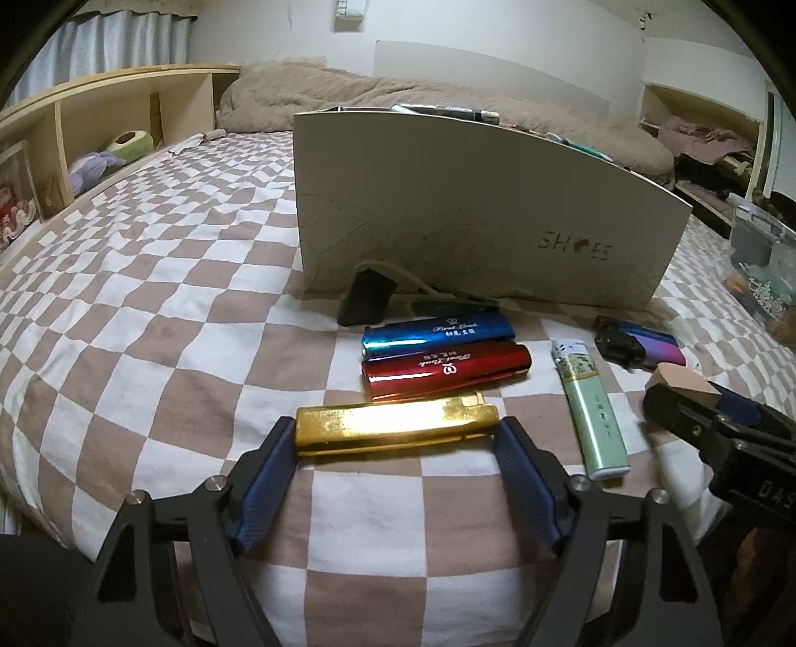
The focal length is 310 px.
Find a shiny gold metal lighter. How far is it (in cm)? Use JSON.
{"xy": [396, 423], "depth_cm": 10.9}
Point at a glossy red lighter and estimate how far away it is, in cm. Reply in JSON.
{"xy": [443, 371], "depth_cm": 13.0}
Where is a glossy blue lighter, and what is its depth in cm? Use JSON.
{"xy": [438, 336], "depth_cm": 14.8}
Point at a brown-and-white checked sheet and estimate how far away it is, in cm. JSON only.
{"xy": [149, 349], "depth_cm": 12.4}
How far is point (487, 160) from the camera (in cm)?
13.7
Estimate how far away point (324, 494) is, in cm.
9.5
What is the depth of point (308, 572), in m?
0.075
